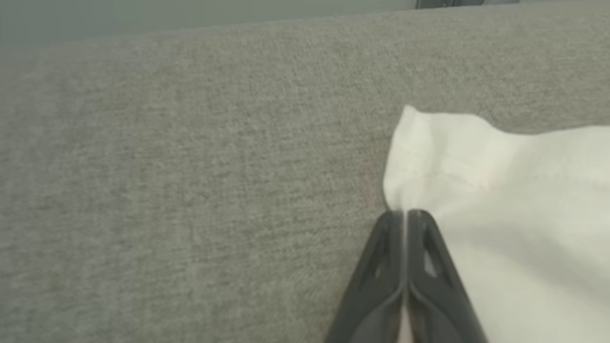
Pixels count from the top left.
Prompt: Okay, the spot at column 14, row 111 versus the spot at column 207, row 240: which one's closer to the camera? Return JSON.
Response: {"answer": "spot at column 207, row 240"}

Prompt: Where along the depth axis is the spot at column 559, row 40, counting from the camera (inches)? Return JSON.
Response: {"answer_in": 5.2}

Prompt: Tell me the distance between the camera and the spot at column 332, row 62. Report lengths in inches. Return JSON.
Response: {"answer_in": 4.9}

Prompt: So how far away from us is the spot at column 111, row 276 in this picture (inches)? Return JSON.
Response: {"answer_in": 3.5}

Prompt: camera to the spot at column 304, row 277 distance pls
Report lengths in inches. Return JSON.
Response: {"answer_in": 3.4}

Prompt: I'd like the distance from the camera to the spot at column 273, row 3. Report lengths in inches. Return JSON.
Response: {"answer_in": 16.5}

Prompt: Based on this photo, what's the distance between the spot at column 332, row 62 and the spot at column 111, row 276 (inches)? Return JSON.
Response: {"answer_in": 3.1}

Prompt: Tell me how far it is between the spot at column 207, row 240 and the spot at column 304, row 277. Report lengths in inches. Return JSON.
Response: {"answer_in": 0.8}

